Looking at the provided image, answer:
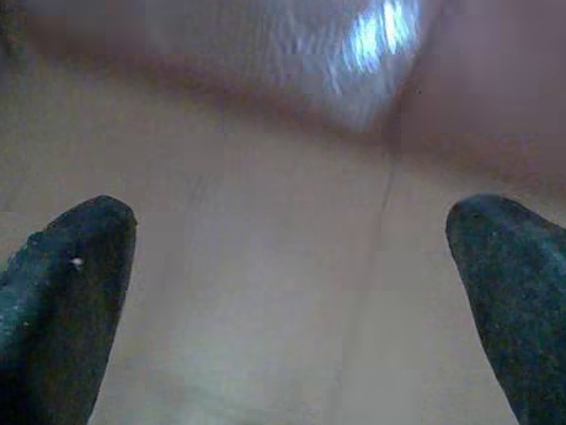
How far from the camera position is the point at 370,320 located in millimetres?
705

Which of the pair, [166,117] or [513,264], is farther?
[166,117]

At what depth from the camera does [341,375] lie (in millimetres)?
682

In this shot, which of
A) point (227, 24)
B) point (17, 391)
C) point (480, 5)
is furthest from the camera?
point (227, 24)

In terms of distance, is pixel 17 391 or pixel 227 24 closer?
pixel 17 391

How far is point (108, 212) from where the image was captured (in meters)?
0.088

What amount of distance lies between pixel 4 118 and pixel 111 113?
18.8 cm

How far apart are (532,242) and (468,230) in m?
0.020

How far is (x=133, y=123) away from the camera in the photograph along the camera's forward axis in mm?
807

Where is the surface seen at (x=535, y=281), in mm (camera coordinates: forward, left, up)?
(74, -37, -10)

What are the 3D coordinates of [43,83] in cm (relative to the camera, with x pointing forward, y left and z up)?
(83.0, 41.7, 22.6)

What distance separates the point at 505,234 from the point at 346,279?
2.135 ft

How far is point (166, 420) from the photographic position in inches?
26.25

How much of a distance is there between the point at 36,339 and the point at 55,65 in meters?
0.904

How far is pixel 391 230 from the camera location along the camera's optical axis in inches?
29.41

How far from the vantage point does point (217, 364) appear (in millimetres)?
687

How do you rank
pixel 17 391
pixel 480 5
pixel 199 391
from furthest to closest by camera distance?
pixel 199 391 → pixel 480 5 → pixel 17 391

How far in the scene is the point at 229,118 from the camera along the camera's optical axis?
2.648 feet

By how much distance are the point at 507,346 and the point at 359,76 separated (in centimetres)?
48.4

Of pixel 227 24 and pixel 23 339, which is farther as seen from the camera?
pixel 227 24

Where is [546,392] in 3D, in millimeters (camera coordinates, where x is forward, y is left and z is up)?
(73, -38, -25)

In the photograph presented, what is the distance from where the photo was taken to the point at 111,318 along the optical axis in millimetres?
88

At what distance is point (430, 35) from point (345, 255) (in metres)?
0.356
